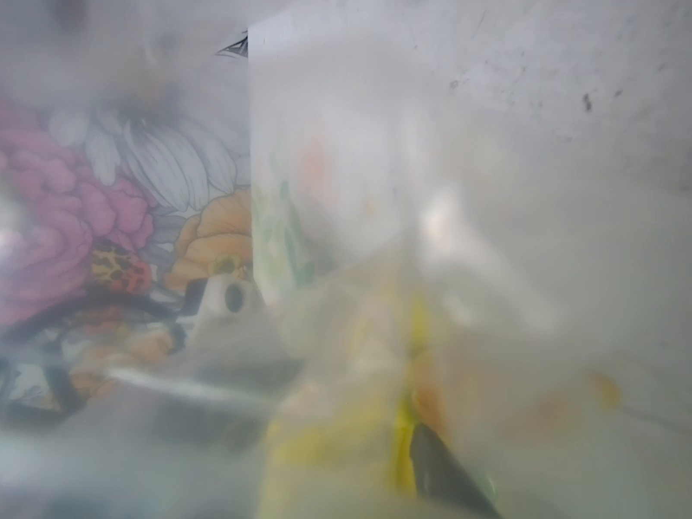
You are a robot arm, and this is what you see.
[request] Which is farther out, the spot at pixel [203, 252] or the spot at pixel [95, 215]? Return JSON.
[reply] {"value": "spot at pixel [203, 252]"}
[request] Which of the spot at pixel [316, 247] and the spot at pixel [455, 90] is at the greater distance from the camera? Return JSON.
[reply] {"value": "spot at pixel [316, 247]"}
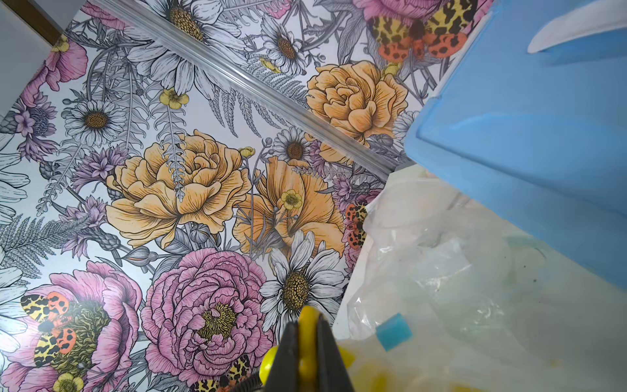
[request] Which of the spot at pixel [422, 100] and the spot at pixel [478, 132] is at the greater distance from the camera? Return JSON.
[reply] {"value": "spot at pixel [422, 100]"}
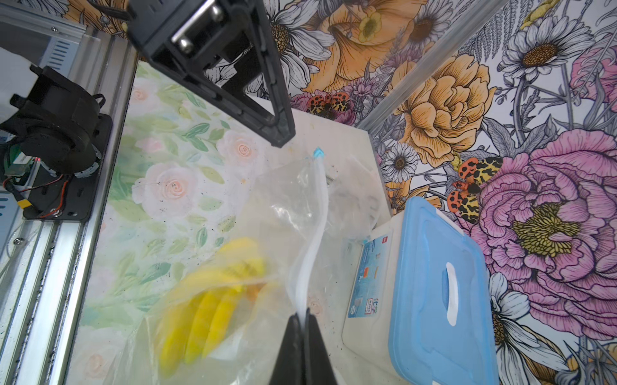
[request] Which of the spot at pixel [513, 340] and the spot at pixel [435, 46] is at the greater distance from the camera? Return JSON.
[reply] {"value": "spot at pixel [435, 46]"}
